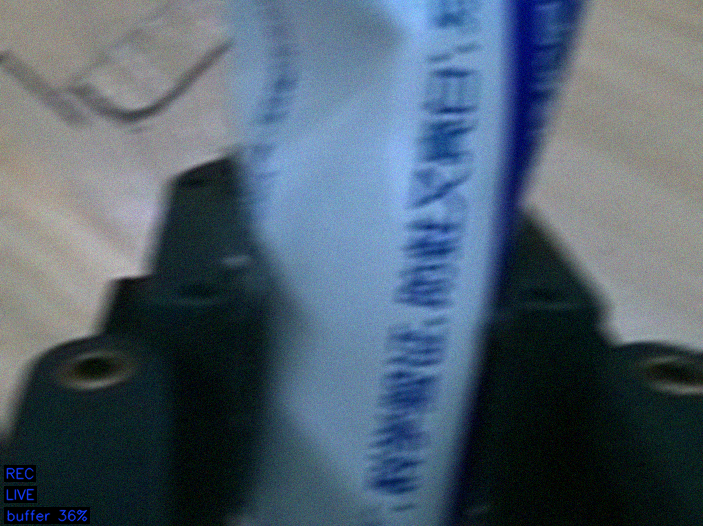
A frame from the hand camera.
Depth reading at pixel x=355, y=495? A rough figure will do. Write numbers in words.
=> eight centimetres
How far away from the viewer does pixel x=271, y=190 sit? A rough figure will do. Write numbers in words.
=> eight centimetres
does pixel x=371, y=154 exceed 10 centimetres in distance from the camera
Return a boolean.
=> false
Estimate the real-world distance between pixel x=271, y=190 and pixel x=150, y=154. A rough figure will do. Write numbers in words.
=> eight centimetres
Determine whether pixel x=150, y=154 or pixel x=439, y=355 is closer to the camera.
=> pixel x=439, y=355
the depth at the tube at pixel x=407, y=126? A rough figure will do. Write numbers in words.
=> seven centimetres
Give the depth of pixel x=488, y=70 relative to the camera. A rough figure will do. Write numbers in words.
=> seven centimetres
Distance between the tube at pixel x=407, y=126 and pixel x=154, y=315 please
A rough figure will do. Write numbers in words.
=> three centimetres
